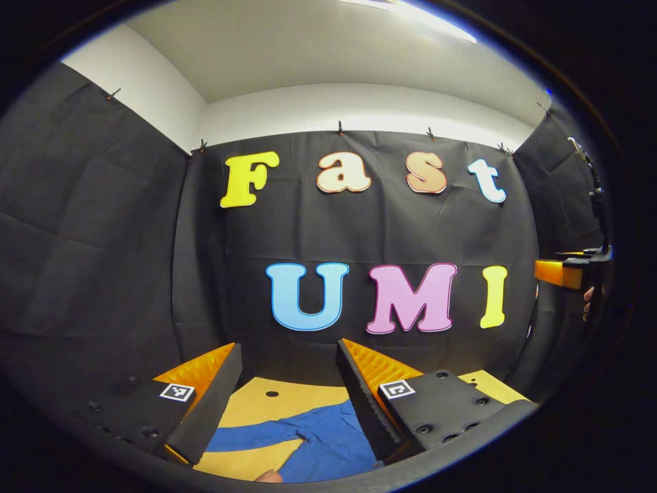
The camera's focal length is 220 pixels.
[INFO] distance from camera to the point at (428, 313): 76.5 cm
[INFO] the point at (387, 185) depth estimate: 89.1 cm
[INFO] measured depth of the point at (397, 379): 8.6 cm
